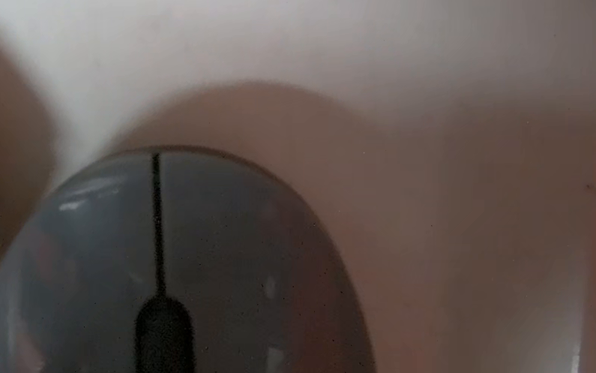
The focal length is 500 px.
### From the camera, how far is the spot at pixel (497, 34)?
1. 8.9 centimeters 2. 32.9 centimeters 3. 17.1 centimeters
1

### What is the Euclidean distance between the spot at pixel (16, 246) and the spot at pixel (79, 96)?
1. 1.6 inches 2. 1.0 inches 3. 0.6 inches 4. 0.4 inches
2

